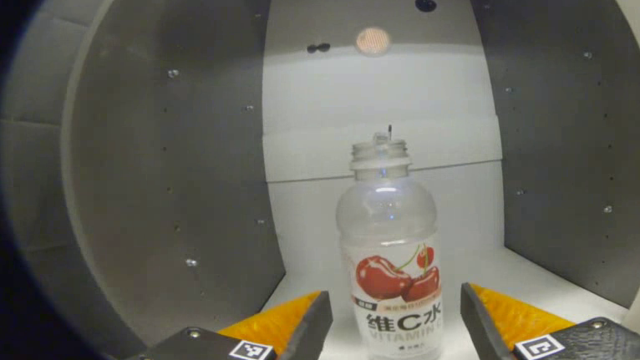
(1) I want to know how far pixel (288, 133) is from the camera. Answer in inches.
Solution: 15.7 in.
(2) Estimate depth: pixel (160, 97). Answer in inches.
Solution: 6.7 in.
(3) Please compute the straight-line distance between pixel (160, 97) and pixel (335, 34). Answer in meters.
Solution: 0.297 m.
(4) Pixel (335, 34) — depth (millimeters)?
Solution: 355 mm.
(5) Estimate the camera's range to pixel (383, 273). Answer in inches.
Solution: 6.2 in.
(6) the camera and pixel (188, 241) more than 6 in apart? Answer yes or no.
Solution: Yes.
